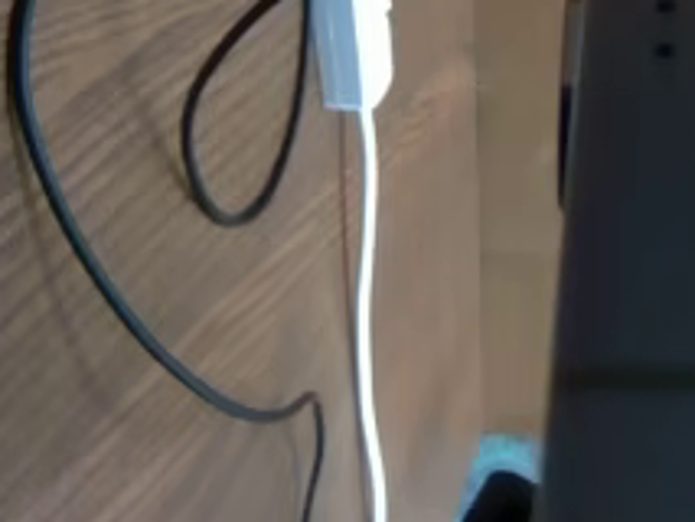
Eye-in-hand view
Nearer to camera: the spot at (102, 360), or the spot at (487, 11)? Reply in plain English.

I'd say the spot at (102, 360).

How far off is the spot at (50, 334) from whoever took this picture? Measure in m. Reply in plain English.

Approximately 0.355 m.

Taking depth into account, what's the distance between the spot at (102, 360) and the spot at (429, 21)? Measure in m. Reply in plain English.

Roughly 0.499 m.

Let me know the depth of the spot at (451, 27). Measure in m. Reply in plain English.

0.889 m from the camera.

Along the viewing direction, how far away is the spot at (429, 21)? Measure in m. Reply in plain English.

Roughly 0.812 m from the viewpoint.

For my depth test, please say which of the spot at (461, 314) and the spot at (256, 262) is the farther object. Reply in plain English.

The spot at (461, 314) is the more distant one.

